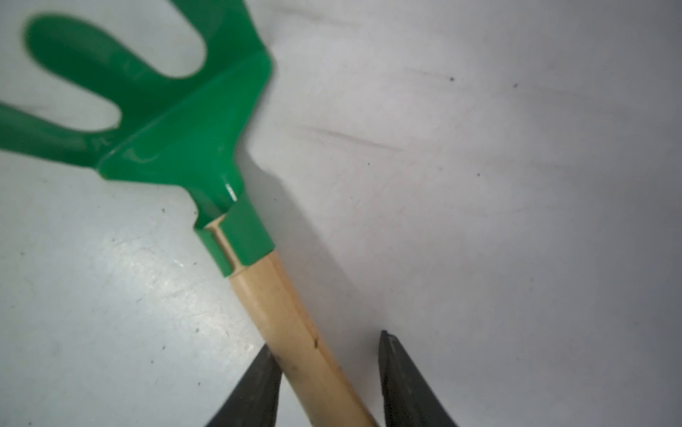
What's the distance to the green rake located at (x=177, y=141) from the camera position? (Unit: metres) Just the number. 0.08
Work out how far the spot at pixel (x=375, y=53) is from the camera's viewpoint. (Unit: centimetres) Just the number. 8
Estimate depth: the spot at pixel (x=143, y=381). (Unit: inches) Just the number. 4
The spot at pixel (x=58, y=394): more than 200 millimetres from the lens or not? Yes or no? no
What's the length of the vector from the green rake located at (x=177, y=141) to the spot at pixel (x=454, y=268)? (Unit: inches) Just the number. 4
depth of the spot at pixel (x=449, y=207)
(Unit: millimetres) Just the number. 89
